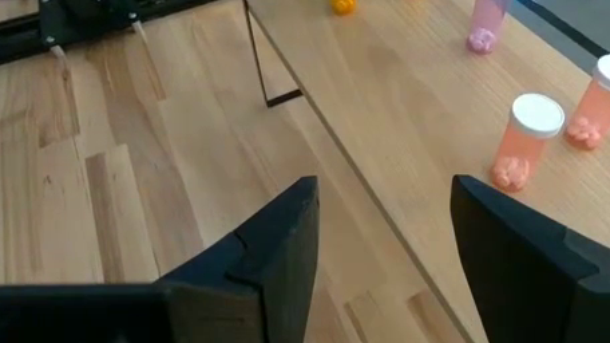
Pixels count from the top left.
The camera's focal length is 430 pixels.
Input: Give your best guess for how wide the round white cap seen at (537, 111) is.
Output: The round white cap seen at (537, 111): about 2.6 cm.
